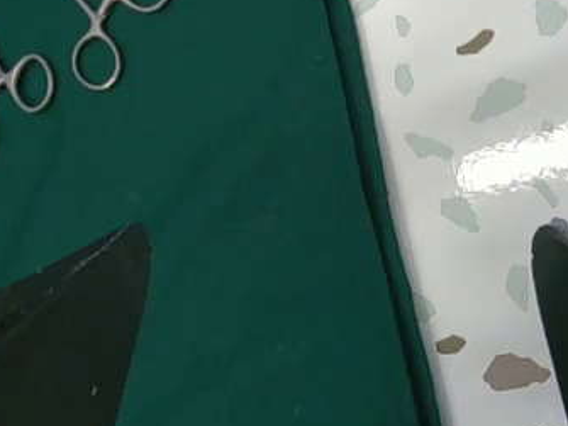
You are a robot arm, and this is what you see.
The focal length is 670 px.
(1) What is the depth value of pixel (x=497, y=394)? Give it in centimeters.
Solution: 21.7
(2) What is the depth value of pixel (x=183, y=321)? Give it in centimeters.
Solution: 27.2
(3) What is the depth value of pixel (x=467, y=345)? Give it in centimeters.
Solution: 22.2
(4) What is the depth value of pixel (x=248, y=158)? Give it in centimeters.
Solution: 26.1
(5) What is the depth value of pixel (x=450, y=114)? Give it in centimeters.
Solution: 22.7
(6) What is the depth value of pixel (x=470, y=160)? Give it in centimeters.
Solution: 22.3
